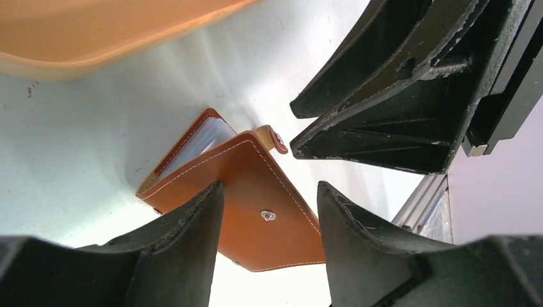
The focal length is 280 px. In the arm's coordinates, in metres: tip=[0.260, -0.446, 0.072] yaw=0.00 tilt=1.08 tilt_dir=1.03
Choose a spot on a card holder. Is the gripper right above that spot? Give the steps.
Card holder: pixel (270, 230)
Going straight down, the gripper lands at: (270, 187)
Gap right in the picture ≈ 0.011 m
Gap up in the picture ≈ -0.028 m
Picture right, in the arm's axes = (cos(yaw), sin(yaw)) = (cos(0.00), sin(0.00)) = (1.000, 0.000)
Picture up, in the arm's axes = (-sin(yaw), cos(yaw)) = (0.000, 1.000)
Move = gap right · picture right + gap up · picture up = 0.011 · (1.000, 0.000) + (-0.028) · (0.000, 1.000) = (0.011, -0.028) m
Goal = tip + move = (0.260, -0.446) + (0.011, -0.028) = (0.271, -0.474) m
Distance to move = √(0.011² + (-0.028)²) = 0.030 m
Lined up (within 0.02 m)? 0.030 ≥ 0.02, so no
